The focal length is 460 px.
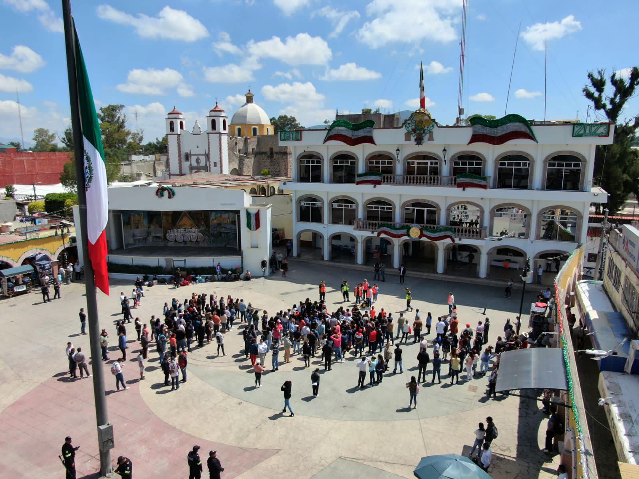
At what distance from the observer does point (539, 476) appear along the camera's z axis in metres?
10.6

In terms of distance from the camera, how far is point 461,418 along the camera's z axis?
1309 centimetres

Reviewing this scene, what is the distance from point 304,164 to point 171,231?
10.6 metres

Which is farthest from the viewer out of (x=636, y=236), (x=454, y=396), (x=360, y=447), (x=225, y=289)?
(x=225, y=289)

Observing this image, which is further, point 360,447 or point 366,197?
point 366,197

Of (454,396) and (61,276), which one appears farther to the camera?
(61,276)

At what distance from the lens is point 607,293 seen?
72.0 feet

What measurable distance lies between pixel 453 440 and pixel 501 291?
15.5 metres

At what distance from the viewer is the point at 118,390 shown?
48.4 ft

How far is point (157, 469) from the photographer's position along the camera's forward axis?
11.0 meters

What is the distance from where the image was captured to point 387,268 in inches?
1180

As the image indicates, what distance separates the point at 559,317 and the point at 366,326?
650cm

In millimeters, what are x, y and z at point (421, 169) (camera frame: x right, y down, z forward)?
(6447, -4446, 28969)

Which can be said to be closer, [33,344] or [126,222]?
[33,344]

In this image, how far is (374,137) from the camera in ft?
94.6

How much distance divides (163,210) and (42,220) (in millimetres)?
11867

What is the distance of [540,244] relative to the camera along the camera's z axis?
26.0m

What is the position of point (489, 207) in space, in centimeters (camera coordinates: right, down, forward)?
(1002, -187, 2694)

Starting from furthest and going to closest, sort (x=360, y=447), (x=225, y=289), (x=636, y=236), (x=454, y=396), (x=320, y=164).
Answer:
1. (x=320, y=164)
2. (x=225, y=289)
3. (x=636, y=236)
4. (x=454, y=396)
5. (x=360, y=447)

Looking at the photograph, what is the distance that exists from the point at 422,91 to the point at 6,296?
2619 cm

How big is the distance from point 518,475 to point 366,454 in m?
3.58

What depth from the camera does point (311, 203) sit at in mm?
32031

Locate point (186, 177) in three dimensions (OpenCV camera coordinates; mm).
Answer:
(-12603, -5856, 43344)
